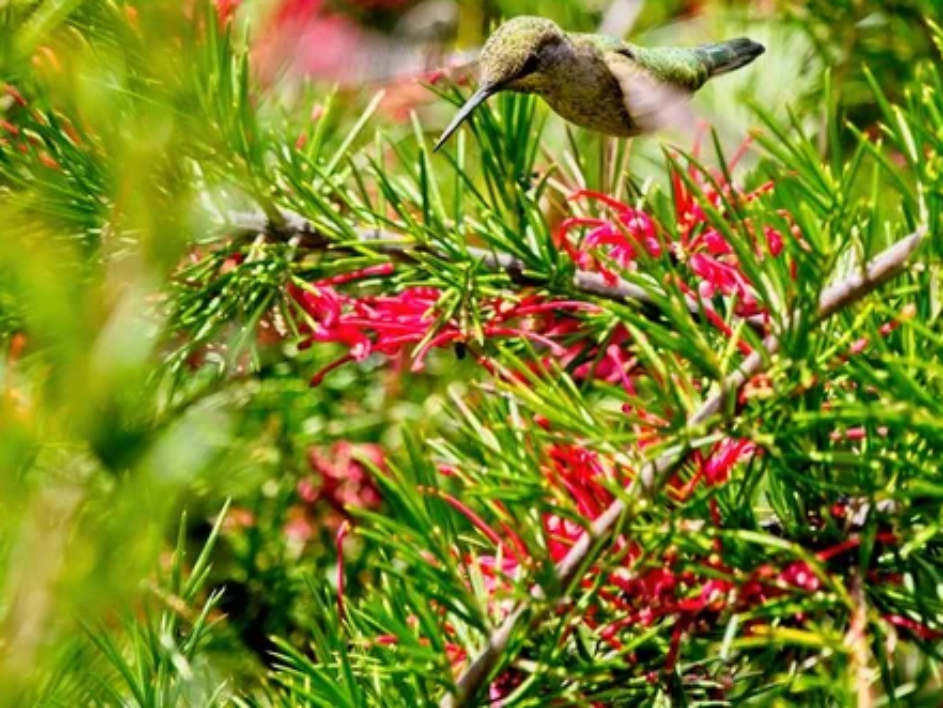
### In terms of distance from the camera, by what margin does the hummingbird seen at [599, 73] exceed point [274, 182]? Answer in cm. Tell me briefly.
I'd say 13.8 centimeters.

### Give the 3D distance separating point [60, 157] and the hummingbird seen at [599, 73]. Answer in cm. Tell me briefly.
I'd say 20.0 centimeters.

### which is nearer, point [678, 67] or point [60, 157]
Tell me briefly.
Point [60, 157] is closer to the camera.

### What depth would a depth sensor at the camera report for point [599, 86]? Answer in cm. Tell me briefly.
I'd estimate 67.0 centimeters.

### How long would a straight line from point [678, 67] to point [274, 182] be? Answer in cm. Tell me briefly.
About 21.7 centimeters, straight-line.

